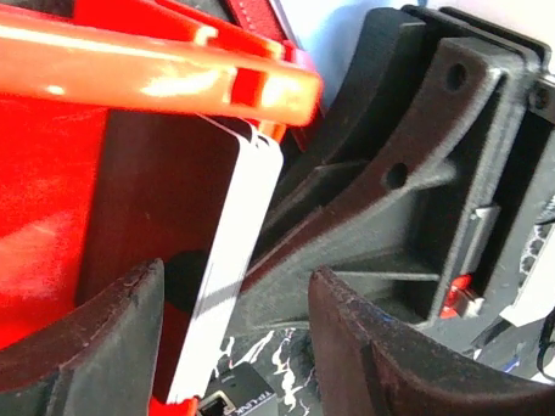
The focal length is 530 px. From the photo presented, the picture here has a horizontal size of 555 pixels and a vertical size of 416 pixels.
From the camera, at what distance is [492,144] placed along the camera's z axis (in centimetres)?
15.6

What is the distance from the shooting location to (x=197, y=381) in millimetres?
154

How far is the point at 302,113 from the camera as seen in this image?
0.115m

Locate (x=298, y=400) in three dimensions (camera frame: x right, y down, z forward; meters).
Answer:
(0.012, 0.115, 0.315)

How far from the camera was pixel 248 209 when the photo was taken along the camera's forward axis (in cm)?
13.3

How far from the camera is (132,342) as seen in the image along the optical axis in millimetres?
104

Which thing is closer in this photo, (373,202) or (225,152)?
(225,152)

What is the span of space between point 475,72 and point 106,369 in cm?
12.0

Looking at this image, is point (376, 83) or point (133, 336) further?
point (376, 83)

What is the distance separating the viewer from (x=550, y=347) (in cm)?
56.2

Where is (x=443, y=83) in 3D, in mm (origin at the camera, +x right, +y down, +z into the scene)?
(47, -36, 155)

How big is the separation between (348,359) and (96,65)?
6.6 centimetres

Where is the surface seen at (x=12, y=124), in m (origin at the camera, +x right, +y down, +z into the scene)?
(-0.073, -0.023, 0.139)

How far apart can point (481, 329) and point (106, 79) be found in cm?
42.7

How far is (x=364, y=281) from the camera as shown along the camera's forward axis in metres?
0.184

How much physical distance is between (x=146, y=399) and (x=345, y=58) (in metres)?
0.143

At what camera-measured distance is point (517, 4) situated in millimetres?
164

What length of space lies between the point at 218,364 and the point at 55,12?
0.174m

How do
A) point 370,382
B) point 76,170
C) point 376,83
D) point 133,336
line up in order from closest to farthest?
point 370,382 → point 133,336 → point 76,170 → point 376,83

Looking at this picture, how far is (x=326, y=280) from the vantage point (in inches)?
4.97

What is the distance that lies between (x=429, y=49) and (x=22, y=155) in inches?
5.19

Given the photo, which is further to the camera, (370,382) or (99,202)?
(99,202)

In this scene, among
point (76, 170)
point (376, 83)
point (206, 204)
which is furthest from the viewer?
point (376, 83)
